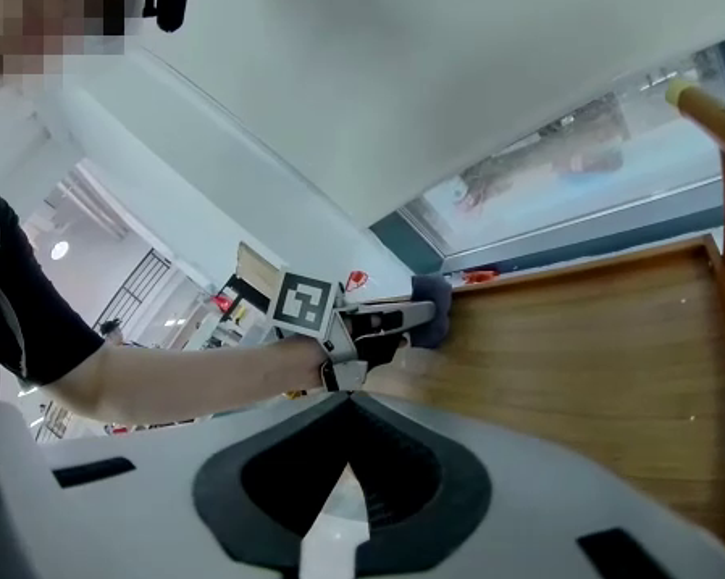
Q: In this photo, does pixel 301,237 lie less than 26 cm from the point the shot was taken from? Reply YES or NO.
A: NO
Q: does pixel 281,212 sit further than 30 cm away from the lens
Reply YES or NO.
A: YES
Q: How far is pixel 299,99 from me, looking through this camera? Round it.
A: Around 41 cm
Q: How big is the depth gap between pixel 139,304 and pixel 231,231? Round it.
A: Around 453 cm
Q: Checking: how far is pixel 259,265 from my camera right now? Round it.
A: Around 70 cm
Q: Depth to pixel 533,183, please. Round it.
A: Around 71 cm
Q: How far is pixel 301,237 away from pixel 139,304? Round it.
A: Around 739 cm
